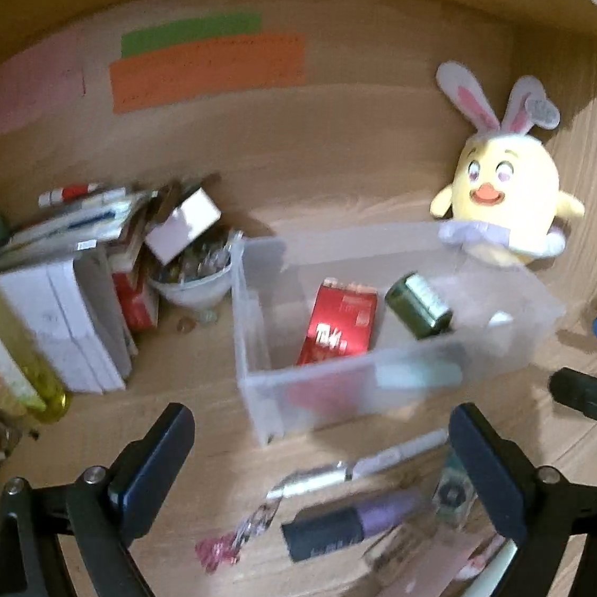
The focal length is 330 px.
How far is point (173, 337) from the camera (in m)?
0.300
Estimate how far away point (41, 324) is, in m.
0.187
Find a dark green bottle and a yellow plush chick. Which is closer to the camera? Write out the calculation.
Dark green bottle: pixel (412, 297), depth ≈ 27.2 cm
Yellow plush chick: pixel (506, 175), depth ≈ 30.6 cm
Comparison: 27.2 < 30.6
Closer to the camera: dark green bottle
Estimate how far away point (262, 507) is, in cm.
18.4
